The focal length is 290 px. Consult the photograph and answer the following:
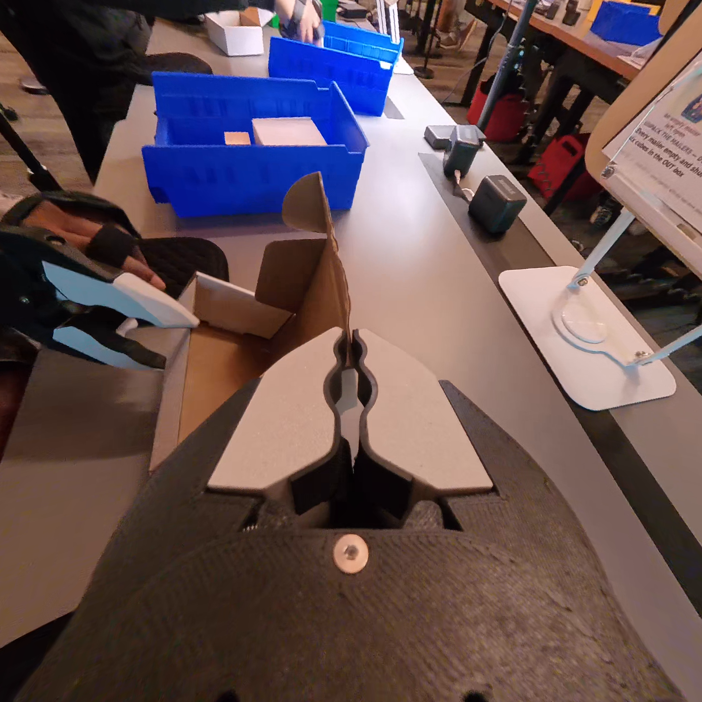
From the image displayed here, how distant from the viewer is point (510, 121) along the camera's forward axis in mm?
2219

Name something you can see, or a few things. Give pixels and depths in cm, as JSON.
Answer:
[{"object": "mailer box", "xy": [224, 361], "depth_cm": 26.7}, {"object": "counter", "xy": [437, 304], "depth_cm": 40.7}]

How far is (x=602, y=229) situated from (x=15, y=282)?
2.52 metres

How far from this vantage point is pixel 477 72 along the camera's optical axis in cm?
252.8

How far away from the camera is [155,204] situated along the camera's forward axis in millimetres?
442

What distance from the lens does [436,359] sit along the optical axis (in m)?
0.36

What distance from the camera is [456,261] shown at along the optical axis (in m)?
0.46

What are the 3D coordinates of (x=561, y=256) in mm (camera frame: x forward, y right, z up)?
(496, 354, 159)

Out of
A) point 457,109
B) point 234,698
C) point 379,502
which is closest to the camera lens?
point 234,698

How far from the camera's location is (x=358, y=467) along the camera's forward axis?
28.0cm

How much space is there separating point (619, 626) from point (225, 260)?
42.7cm

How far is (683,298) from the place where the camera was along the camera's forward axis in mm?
1519

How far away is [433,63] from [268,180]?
4321 mm

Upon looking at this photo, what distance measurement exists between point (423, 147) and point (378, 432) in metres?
0.74

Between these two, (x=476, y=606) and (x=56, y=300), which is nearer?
(x=476, y=606)

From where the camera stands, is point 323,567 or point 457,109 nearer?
point 323,567

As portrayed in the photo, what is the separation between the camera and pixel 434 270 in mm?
441

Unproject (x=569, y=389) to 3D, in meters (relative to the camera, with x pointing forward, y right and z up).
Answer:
(0.354, 0.263, -0.047)
